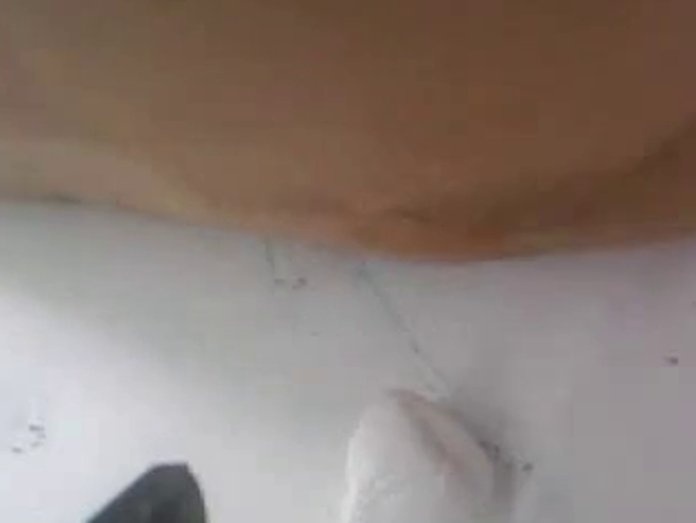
true distance the surface at x=503, y=286 to the white crumb @ x=418, y=471: 1.5 inches
farther from lens, the surface at x=66, y=376 or the white crumb @ x=418, y=471: the surface at x=66, y=376
farther item, the surface at x=49, y=256 vs the surface at x=626, y=387: the surface at x=49, y=256
the surface at x=71, y=434 / the surface at x=49, y=256 distance: 1.4 inches
depth reading for the surface at x=71, y=434: 7.5 inches
the surface at x=582, y=381 camera range: 7.0 inches
the surface at x=503, y=286 camera distance: 7.4 inches
